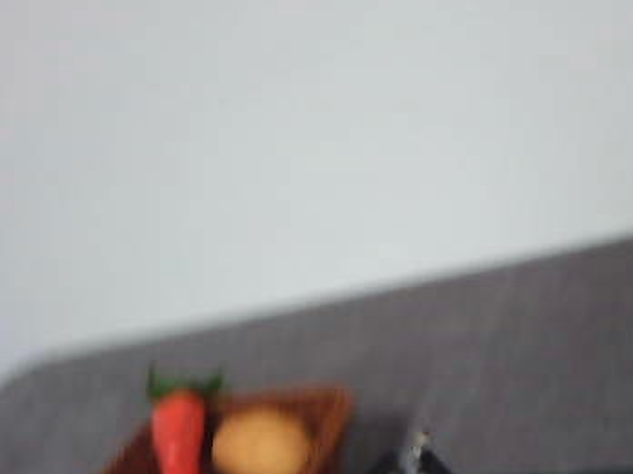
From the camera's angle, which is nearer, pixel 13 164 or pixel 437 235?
pixel 437 235

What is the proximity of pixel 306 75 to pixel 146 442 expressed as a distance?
14.54 inches

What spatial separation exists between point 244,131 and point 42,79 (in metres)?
0.222

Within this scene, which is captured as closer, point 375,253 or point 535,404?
point 535,404

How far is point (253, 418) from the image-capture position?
0.583 m

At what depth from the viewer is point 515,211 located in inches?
30.71

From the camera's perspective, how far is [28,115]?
0.930m

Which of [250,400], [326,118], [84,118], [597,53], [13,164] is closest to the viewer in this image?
[250,400]

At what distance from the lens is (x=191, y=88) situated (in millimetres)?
847

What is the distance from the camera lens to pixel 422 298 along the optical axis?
813 millimetres

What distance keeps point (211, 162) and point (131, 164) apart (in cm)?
9.5

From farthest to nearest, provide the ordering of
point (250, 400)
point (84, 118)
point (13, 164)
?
point (13, 164) → point (84, 118) → point (250, 400)

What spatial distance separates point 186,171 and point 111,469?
0.372 meters

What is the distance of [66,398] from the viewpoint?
3.146ft

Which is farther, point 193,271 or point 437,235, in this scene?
point 193,271

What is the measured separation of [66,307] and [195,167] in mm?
288

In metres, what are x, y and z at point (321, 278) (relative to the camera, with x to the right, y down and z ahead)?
(0.005, 0.045, 0.895)

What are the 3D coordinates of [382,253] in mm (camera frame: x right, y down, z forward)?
(69, 17, 853)

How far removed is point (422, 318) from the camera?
77.6cm

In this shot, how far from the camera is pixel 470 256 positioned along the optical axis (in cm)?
82.0

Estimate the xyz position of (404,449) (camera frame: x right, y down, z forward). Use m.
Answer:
(0.065, 0.159, 0.600)

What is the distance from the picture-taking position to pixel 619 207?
743 mm

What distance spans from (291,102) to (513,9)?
0.754ft
